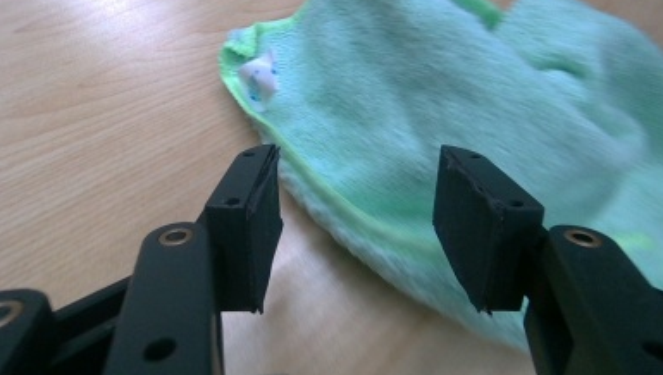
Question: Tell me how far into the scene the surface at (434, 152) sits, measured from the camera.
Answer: 146 millimetres.

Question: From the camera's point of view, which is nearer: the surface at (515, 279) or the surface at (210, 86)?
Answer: The surface at (515, 279).

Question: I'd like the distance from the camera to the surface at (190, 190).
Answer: 148 millimetres.

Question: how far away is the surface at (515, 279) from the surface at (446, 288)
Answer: 49 millimetres.

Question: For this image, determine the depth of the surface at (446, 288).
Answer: 125 millimetres.

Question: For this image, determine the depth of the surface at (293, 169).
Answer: 147 millimetres.

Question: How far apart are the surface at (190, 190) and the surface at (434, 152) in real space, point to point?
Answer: 98 millimetres.

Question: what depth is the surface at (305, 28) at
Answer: 186 millimetres.

